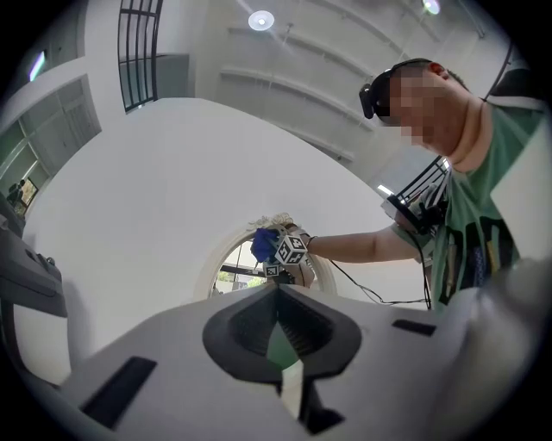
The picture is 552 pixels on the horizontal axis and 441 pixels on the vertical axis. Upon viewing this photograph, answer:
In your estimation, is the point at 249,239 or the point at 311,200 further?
the point at 311,200

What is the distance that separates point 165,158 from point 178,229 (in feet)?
1.817

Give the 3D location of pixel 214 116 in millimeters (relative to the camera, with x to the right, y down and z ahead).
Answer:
(-682, -1160, 1134)

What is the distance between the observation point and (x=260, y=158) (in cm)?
87.3

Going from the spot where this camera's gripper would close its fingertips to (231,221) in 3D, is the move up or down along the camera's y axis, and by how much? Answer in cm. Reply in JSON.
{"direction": "up", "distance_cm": 5.2}

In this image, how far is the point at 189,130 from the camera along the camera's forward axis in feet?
2.800

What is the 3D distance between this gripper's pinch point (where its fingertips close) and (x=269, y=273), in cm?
46.8

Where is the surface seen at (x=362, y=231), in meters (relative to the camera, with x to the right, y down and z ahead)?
(0.604, 0.069, 0.815)

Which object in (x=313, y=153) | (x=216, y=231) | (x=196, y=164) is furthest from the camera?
(x=313, y=153)

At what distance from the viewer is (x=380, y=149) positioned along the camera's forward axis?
12.453ft

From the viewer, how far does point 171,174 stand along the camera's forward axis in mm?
572

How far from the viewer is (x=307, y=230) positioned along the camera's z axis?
645mm

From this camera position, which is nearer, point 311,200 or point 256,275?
point 256,275

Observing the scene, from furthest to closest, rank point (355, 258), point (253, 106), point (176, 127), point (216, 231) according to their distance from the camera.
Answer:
1. point (253, 106)
2. point (176, 127)
3. point (216, 231)
4. point (355, 258)

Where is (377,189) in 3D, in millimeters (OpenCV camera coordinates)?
(4191, -1345, 4543)

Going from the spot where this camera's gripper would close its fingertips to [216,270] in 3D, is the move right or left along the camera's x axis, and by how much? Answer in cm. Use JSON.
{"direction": "left", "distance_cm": 21.8}

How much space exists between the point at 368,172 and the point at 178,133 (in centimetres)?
587.1

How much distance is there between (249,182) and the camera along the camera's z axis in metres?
0.703

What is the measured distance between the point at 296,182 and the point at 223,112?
55.53 inches

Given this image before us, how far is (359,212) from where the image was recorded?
36.50 inches

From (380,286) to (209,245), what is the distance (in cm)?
94.4

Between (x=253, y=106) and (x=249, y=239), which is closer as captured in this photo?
(x=249, y=239)

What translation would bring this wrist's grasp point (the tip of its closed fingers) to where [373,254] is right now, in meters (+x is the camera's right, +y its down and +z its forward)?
(0.322, 0.060, 0.269)

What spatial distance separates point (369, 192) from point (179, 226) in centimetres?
164.6

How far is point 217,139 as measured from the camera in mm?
866

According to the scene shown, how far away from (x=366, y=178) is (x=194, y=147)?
5796 mm

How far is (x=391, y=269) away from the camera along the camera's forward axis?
2.370 ft
